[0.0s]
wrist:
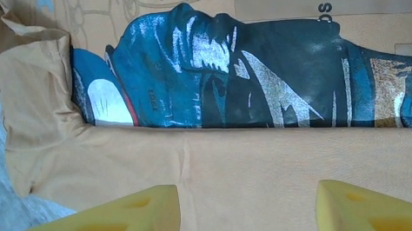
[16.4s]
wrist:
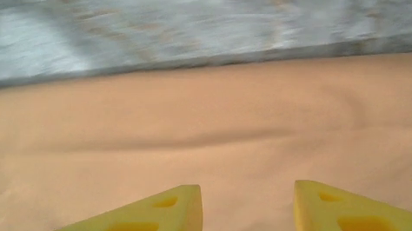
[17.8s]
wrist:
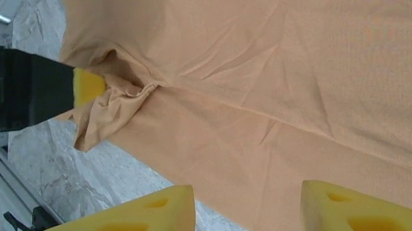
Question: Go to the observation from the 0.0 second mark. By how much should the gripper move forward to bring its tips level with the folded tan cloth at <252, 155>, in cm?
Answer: 9

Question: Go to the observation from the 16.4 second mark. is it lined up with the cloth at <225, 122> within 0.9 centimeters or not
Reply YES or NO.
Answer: NO.

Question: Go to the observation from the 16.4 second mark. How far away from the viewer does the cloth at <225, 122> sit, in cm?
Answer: 16

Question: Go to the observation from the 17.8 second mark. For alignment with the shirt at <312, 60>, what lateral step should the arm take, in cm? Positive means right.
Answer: +4

